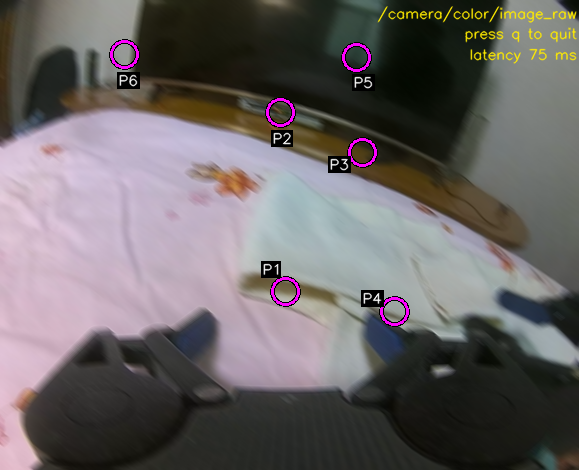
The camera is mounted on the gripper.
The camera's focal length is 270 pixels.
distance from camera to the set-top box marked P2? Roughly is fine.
About 76 cm.

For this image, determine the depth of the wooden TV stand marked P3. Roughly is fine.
73 cm.

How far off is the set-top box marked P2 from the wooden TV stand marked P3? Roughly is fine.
Just about 28 cm.

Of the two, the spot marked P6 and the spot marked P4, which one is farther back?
Looks like the spot marked P6.

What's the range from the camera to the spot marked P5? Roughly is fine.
Looks like 59 cm.

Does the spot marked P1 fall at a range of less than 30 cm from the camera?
yes

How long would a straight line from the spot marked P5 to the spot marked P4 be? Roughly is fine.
Close to 72 cm.

